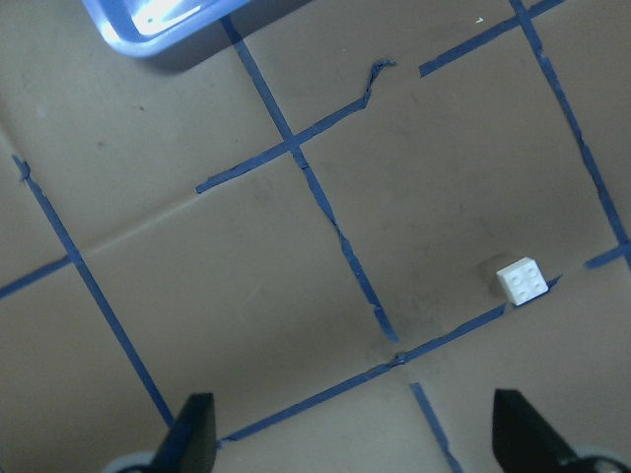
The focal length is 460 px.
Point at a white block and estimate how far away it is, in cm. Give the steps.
Location: (523, 280)
Opposite edges: (513, 263), (531, 299)
Span in pixels = √((531 - 513)² + (299 - 263)²) = 40 px
Real span ≈ 3.7 cm
Depth = focal length · real span / span in pixels = 460 · 3.7 / 40 = 42.5 cm
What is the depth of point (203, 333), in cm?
45.8
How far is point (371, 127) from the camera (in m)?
0.430
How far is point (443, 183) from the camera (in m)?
0.436
